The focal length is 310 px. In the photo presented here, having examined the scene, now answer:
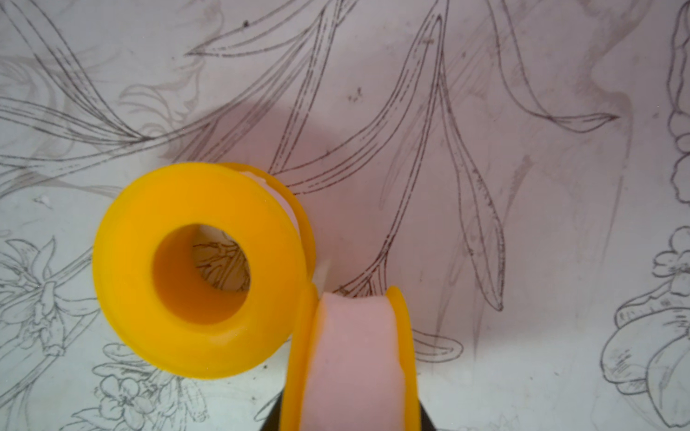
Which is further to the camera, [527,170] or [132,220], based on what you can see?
[527,170]

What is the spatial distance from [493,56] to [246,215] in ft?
0.295

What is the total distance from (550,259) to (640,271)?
33mm

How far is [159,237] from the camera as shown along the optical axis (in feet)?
0.277

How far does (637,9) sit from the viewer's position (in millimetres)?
100

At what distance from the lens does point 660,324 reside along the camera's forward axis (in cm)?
11.5

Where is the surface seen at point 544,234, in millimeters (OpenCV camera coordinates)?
(70, 6, 110)

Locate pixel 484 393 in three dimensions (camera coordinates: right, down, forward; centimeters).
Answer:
(5.3, 6.3, 11.8)

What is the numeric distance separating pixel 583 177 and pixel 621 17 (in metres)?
0.047

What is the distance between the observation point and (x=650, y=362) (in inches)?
4.59

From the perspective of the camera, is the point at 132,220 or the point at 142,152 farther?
the point at 142,152

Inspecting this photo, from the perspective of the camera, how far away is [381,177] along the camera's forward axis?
107mm

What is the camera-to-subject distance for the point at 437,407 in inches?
4.68

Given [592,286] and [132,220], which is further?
[592,286]

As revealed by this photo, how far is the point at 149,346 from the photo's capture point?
8.8 centimetres

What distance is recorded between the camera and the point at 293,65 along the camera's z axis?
10.2 centimetres

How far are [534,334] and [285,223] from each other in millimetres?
99

